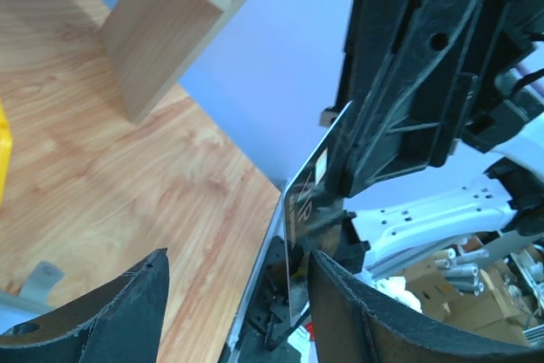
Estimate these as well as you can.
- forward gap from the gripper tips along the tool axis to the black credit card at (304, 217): 0.019 m.
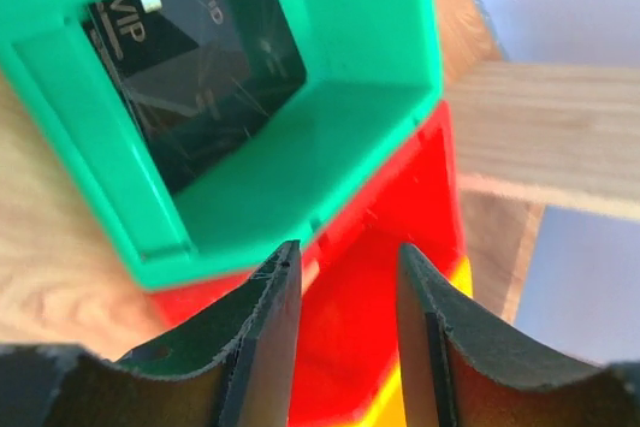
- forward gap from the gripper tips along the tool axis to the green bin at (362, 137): 0.101 m.
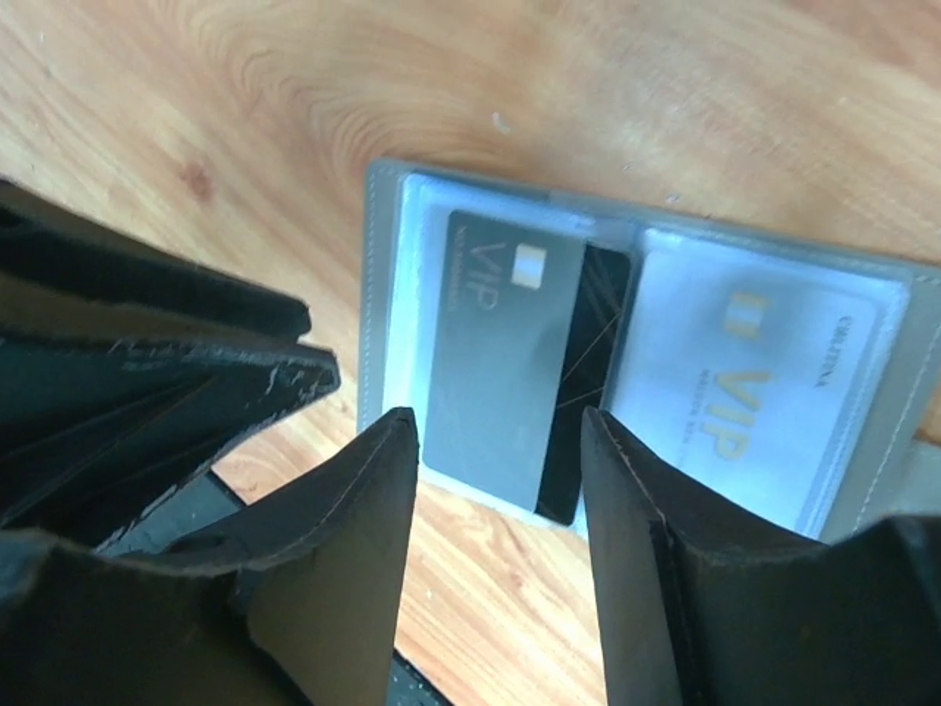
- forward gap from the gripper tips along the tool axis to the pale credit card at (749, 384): 0.013 m.
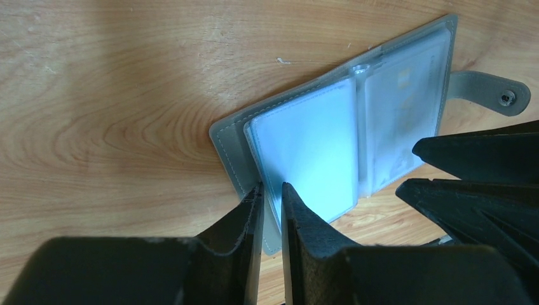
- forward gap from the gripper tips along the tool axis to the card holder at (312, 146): 0.014 m.
